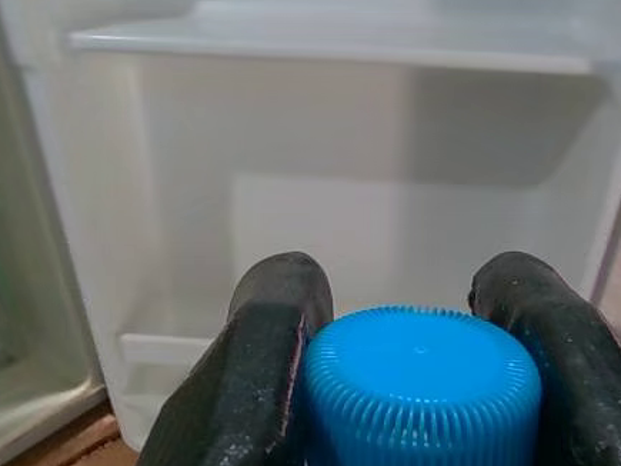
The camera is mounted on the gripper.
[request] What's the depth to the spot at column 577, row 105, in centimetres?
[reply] Approx. 36 centimetres
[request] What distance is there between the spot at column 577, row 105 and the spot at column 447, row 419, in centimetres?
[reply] Approx. 35 centimetres
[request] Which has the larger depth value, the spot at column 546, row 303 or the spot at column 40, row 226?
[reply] The spot at column 40, row 226
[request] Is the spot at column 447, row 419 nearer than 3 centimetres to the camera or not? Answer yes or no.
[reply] No
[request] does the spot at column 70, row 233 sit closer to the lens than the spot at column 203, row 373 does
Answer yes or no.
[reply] No
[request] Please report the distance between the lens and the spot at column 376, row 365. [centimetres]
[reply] Approx. 7 centimetres
